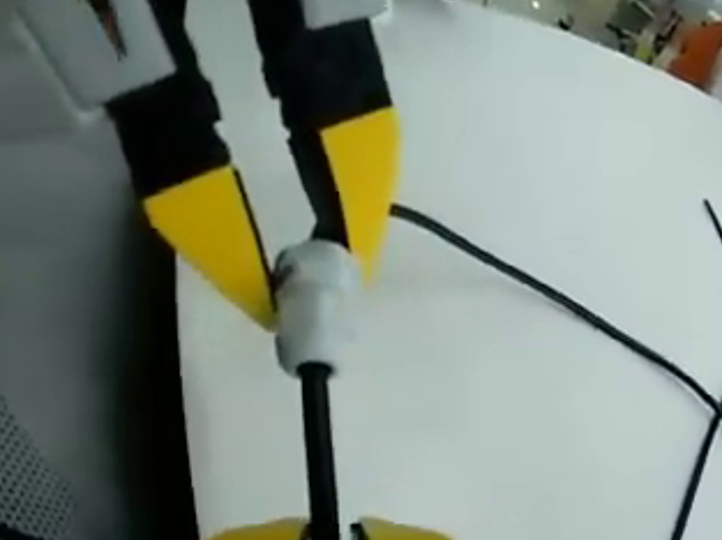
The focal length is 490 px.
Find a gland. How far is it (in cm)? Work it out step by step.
Position in the image: (312, 303)
Edge pixels: (313, 240), (317, 363)
Apparent span = sqrt((317 - 313)**2 + (363 - 240)**2) = 123 px
Physical span ~ 3.1 cm
Depth = focal length * physical span / apparent span = 490 * 3.1 / 123 = 12.3 cm
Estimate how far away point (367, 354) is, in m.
0.243
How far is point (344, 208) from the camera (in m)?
0.121
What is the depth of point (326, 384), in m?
0.115
